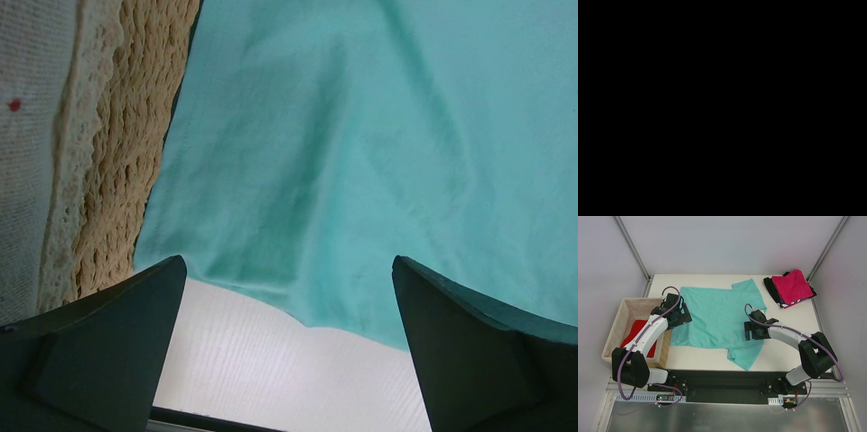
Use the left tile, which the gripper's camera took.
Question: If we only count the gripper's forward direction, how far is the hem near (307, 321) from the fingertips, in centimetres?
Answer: Roughly 3.4 centimetres ahead of the tips.

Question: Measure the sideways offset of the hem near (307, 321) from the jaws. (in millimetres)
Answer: From here, 21 millimetres right.

